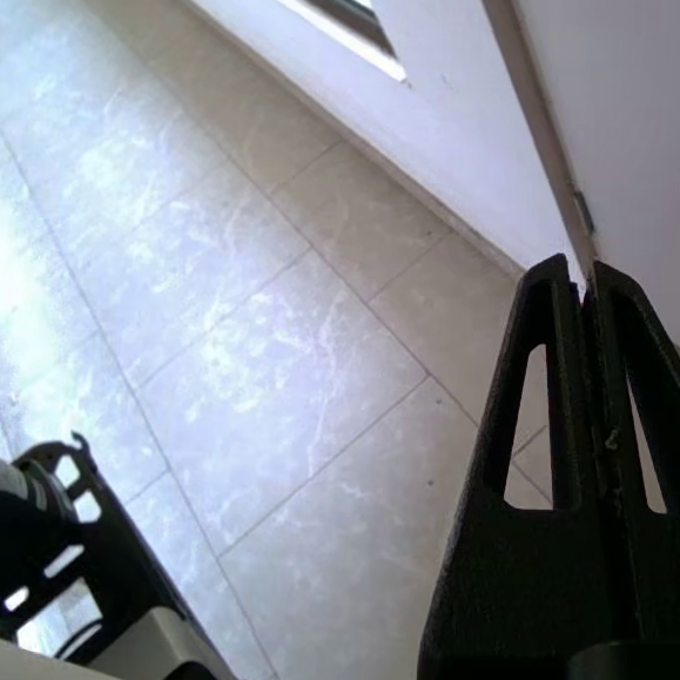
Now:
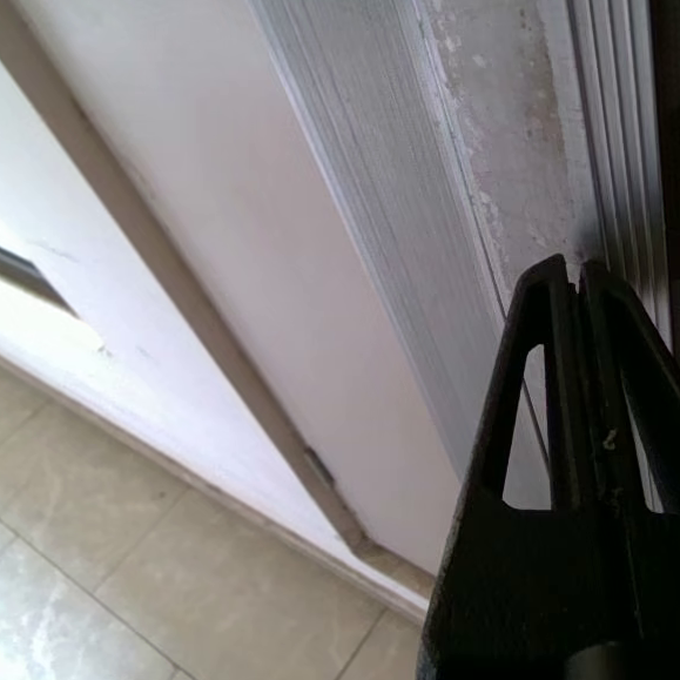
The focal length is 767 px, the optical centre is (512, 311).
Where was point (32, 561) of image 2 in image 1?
[322, 269]
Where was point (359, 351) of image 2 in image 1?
[662, 76]
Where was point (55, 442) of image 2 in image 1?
[345, 175]
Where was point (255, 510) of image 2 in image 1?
[508, 256]
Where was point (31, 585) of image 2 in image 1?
[320, 287]
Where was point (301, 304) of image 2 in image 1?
[615, 23]
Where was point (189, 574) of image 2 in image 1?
[445, 302]
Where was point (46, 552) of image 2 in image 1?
[333, 263]
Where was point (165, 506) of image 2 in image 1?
[429, 243]
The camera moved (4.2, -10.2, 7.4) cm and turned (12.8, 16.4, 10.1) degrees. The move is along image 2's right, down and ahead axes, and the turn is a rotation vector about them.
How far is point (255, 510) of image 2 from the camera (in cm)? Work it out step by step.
Match in image 1: (508, 256)
Lens distortion: small
Corrected for the turn = (508, 256) rotated by (-12.8, -16.4, -10.1) degrees = (286, 452)
Parallax in y = 452 - 510 = -58 px
Pixels from centre = 452 - 311 = 141 px
Depth = (focal length * move down - pixels from centre * move ahead) / parallax = (767 * (-10.2) - 141 * 7.4) / (-58) = (-7823.4 - 1043.4) / (-58) = -8866.8 / (-58) = 152.9 cm
